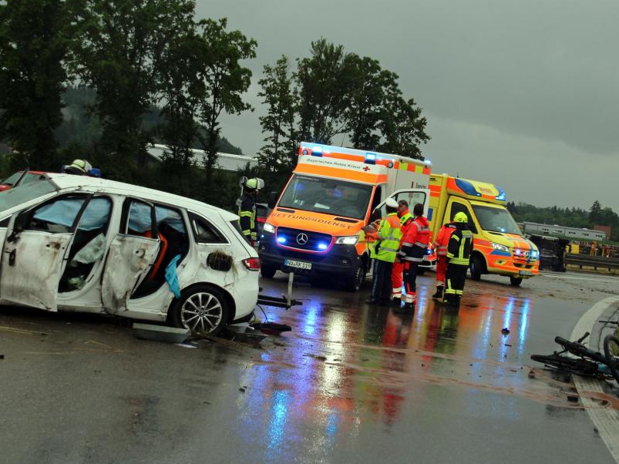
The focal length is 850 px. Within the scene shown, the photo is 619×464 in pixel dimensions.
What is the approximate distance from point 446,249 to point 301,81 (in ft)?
162

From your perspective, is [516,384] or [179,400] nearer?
[179,400]

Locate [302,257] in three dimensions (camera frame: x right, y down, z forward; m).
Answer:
(-0.14, 0.51, 16.97)

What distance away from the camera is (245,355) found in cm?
892

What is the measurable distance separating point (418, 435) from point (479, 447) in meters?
0.46

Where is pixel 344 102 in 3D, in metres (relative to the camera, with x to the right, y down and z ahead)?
(2.65, -9.85, 65.24)

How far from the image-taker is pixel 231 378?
25.2 feet

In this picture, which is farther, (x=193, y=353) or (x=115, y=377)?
(x=193, y=353)

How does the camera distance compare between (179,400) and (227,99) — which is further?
(227,99)

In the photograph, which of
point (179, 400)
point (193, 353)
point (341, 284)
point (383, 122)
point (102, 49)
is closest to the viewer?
point (179, 400)

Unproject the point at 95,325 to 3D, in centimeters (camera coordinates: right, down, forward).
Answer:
(-236, 103, 946)

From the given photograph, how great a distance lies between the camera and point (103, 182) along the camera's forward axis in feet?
32.0

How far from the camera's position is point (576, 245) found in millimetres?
62217

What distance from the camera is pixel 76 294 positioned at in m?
9.11

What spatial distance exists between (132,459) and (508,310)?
13612 mm

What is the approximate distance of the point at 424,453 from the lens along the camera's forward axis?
5904 millimetres

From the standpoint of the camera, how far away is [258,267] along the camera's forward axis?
32.8 feet

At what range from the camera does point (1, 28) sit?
53.5m

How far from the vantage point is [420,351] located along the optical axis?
35.3ft

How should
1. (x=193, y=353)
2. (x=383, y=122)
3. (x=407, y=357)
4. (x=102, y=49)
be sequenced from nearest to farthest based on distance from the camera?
(x=193, y=353) → (x=407, y=357) → (x=102, y=49) → (x=383, y=122)

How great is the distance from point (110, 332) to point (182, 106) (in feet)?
180

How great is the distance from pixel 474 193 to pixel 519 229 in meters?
2.37

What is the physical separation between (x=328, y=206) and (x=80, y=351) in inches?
413
